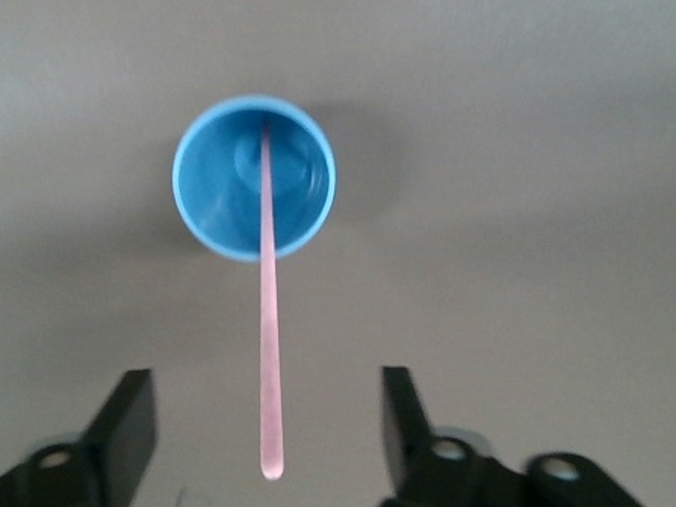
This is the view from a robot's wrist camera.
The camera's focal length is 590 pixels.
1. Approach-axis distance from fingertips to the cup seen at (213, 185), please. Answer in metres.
Roughly 0.181m
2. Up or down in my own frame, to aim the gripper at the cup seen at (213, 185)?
Up
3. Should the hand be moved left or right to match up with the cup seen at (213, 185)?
Left
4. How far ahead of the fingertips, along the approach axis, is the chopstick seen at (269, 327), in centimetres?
Roughly 6.1cm
